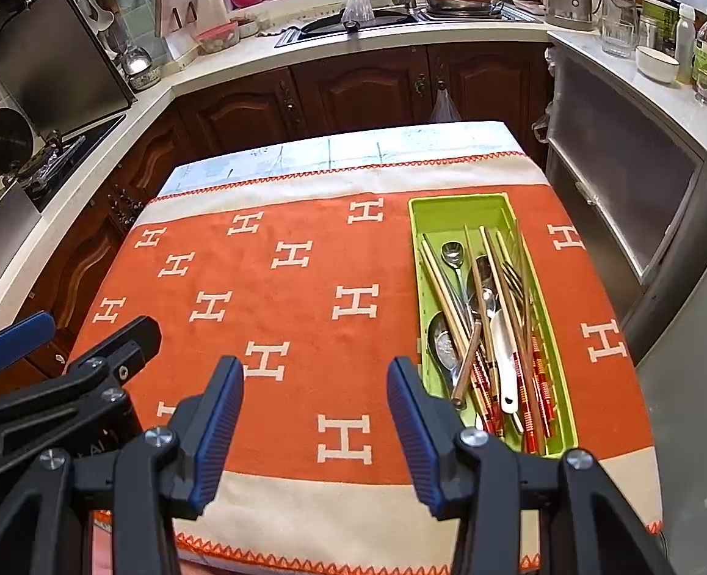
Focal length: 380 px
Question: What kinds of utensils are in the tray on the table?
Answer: Chopsticks and spoons

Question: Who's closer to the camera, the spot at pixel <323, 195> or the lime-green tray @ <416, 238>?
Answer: lime-green tray @ <416, 238>

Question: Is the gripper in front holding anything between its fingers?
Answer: No, its fingers are open with nothing between them.

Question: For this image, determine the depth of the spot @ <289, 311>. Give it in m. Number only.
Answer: 0.404

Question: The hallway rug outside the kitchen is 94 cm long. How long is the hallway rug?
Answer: 94 cm

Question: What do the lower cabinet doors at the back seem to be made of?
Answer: Dark brown wood

